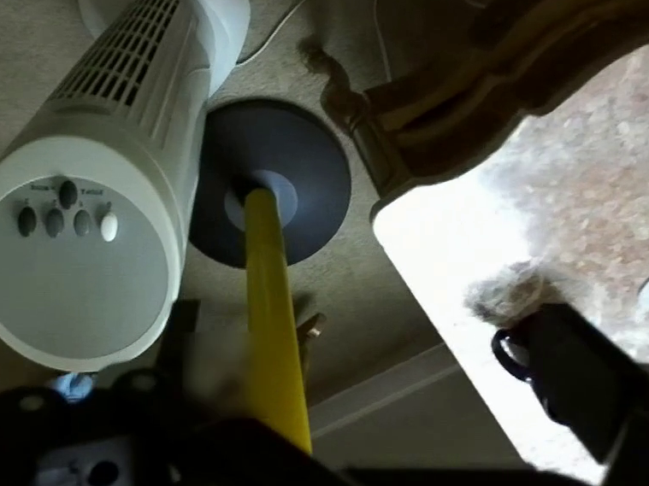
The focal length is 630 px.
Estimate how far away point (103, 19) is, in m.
1.010
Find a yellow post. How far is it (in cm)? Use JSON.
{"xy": [274, 376], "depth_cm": 72.7}
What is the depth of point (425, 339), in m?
1.436
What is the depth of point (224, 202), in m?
1.179
